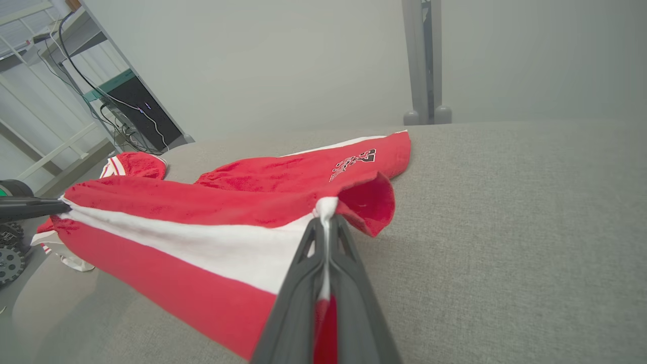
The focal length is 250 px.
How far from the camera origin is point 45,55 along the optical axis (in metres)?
1.07

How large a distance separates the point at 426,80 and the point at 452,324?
1.840ft

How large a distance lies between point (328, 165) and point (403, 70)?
15.89 inches

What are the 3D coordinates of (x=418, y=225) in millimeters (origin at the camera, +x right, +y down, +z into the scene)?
(91, 41, 234)

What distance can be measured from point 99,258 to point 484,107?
0.71 m

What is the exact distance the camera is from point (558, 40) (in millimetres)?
435

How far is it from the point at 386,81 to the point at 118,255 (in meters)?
0.61

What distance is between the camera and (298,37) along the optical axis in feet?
2.01

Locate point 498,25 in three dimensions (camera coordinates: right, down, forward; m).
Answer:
(0.336, -0.297, 0.460)

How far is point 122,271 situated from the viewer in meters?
0.17

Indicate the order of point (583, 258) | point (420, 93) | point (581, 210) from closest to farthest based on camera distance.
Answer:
point (583, 258) → point (581, 210) → point (420, 93)

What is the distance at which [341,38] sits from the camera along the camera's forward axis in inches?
22.79

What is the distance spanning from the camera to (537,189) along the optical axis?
23.0 centimetres

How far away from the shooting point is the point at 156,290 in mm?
154

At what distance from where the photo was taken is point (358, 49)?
58.3 centimetres

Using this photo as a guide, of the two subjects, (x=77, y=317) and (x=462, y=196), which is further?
(x=77, y=317)

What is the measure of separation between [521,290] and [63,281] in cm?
58.0

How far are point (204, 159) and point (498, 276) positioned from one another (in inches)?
20.11

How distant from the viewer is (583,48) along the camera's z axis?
1.400ft

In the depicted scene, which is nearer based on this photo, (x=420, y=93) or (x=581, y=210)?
(x=581, y=210)

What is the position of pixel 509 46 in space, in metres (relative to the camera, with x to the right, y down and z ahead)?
(0.368, -0.264, 0.475)

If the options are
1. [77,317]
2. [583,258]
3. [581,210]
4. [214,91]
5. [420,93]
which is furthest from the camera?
[214,91]

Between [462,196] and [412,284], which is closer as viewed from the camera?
[412,284]
